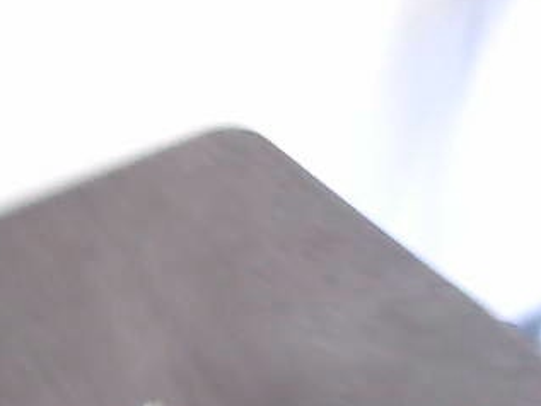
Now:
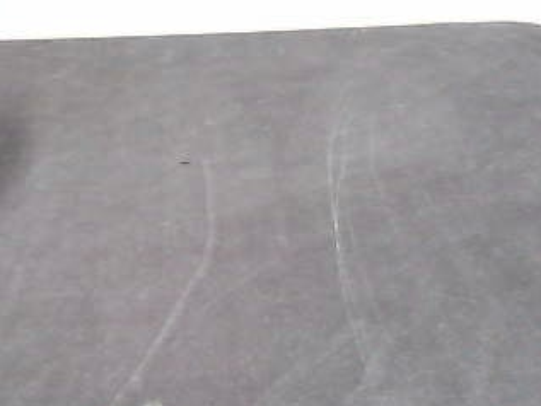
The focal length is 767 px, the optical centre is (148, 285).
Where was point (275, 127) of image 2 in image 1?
[90, 346]
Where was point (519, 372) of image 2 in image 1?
out of view
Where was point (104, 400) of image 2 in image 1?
out of view
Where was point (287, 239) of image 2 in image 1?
out of view
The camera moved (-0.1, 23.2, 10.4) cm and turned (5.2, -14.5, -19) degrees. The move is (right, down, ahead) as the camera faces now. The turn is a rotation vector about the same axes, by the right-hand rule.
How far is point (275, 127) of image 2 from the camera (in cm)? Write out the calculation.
In image 1: (90, 346)
Lens distortion: small
With the camera's turn undone = (90, 346) rotated by (-5.2, 14.5, 19) degrees = (254, 426)
Parallax in y = 426 - 127 = 299 px
Pixels from centre = 426 - 285 = 141 px
Depth = (focal length · move down - pixels from centre · move ahead) / parallax = (767 · 23.2 - 141 · 10.4) / 299 = (17794.4 - 1466.4) / 299 = 16328 / 299 = 54.6 cm
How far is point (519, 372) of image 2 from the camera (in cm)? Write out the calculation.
In image 1: out of view, so can't triangulate
Depth by eye ≈ 32.3 cm
